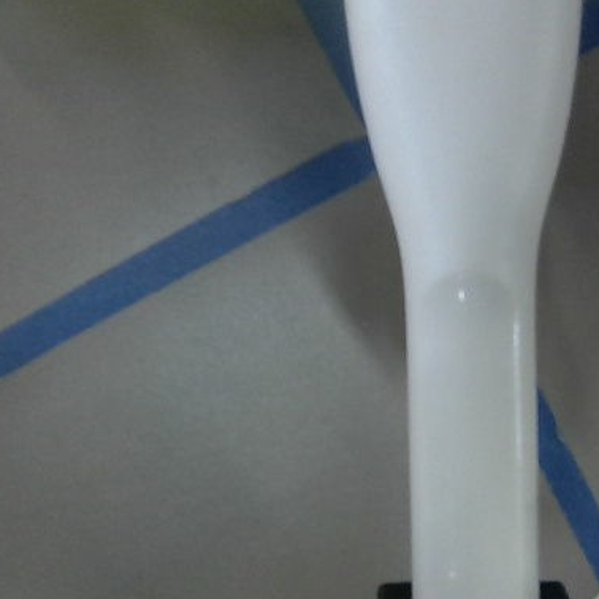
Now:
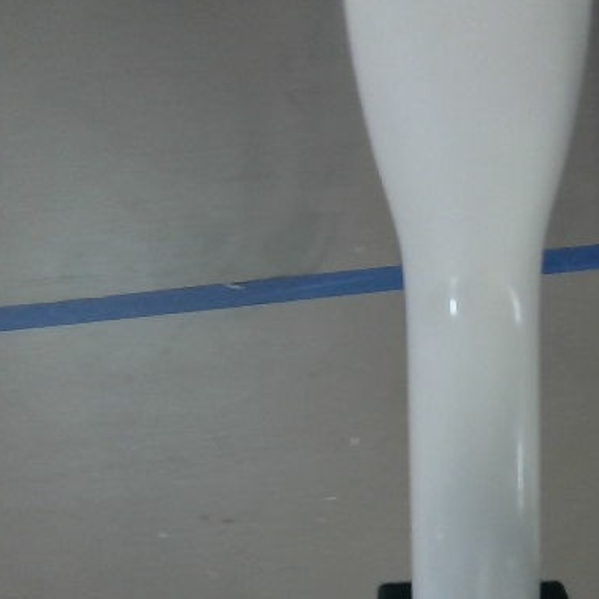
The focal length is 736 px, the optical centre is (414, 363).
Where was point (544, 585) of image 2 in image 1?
on the gripper
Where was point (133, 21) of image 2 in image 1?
out of view
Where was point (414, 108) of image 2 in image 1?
moved
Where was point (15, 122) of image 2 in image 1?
out of view
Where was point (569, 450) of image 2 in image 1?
out of view
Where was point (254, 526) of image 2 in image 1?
out of view
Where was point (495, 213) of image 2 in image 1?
moved
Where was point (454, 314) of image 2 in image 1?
moved
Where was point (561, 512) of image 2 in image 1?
out of view
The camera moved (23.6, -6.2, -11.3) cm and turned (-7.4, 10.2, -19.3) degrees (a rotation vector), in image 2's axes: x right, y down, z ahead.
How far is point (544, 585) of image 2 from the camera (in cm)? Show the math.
In image 1: it moves with the camera, so can't triangulate
Depth ≈ 15.5 cm
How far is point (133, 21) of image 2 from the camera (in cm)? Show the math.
In image 1: out of view, so can't triangulate
Depth ≈ 23.0 cm
